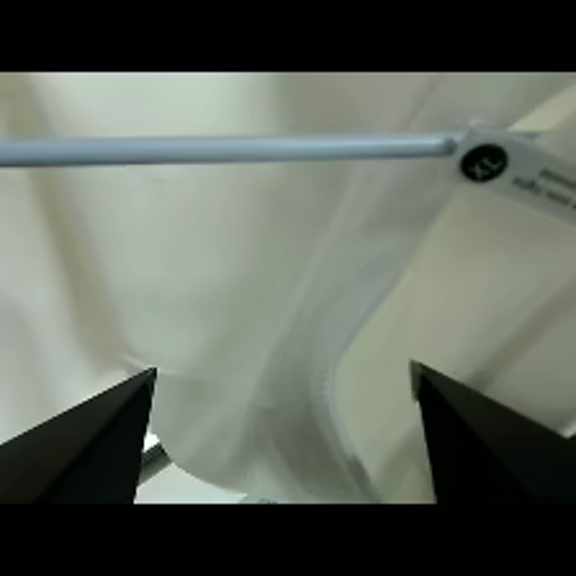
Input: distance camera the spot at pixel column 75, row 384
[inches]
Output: 12.8 inches from the camera.
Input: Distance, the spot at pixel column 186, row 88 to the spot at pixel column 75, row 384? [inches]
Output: They're about 6.4 inches apart.
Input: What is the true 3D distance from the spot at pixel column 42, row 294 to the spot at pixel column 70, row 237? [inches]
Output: They're about 1.3 inches apart.
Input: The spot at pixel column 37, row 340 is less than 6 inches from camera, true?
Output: no
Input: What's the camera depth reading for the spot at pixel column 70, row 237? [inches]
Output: Somewhere near 11.7 inches.
